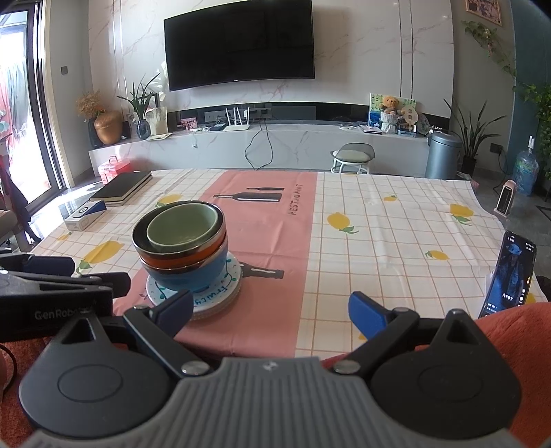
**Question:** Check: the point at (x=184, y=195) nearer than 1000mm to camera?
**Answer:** yes

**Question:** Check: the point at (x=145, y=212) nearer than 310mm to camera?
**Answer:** no

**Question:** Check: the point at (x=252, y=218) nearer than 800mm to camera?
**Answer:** yes

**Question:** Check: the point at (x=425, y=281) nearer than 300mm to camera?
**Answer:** no

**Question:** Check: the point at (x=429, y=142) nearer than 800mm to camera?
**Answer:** no

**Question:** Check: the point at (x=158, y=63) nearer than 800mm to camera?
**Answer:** no

